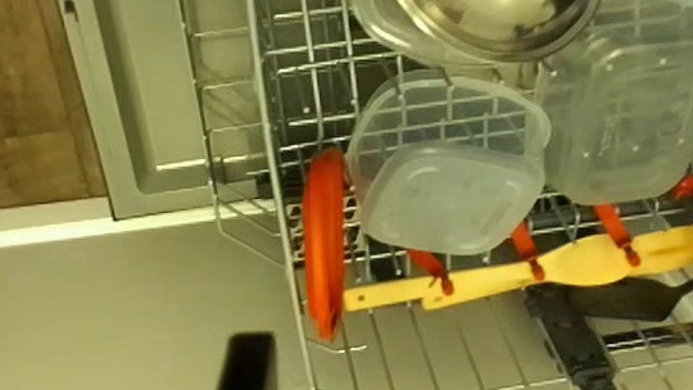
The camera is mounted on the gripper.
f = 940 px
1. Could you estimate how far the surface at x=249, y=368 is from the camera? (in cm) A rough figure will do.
About 14 cm from the camera.
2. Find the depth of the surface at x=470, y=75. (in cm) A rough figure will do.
It's 77 cm away.
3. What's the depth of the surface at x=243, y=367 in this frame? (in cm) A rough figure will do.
Maybe 14 cm.
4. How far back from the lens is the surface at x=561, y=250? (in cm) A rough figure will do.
Around 92 cm.
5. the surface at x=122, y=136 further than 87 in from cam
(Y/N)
N
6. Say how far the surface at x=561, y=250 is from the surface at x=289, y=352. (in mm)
About 357 mm apart.
